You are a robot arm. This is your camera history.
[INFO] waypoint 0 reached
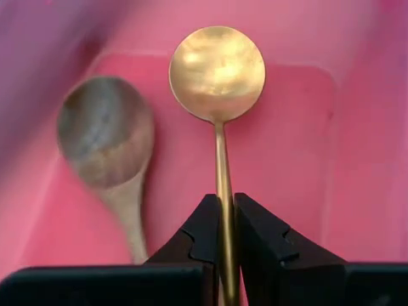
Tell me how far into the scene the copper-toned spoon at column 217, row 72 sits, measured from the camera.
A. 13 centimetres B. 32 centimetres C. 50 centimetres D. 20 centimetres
A
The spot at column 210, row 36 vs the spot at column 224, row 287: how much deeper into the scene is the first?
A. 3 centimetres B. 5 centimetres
B
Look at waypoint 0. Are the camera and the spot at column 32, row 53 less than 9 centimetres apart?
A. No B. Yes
A
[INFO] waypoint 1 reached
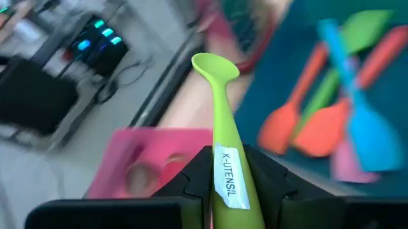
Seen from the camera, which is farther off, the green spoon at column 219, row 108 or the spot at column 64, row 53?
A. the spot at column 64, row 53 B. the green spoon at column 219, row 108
A
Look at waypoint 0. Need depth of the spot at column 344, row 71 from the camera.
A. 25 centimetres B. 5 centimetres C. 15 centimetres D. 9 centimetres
C
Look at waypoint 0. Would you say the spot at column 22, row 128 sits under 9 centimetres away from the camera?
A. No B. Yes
A
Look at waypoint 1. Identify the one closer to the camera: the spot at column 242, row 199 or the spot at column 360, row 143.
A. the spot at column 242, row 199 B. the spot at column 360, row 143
A
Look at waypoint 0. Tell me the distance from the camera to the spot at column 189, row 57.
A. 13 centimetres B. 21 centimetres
A
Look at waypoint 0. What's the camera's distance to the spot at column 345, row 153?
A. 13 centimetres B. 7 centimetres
A
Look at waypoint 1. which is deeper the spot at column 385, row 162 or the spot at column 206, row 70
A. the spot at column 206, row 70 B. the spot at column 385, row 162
B
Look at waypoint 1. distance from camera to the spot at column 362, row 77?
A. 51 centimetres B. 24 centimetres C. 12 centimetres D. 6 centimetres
B
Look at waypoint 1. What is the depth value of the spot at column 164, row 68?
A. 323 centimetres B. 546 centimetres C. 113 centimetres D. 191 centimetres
D
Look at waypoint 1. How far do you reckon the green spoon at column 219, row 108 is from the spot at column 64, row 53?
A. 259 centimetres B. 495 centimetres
A
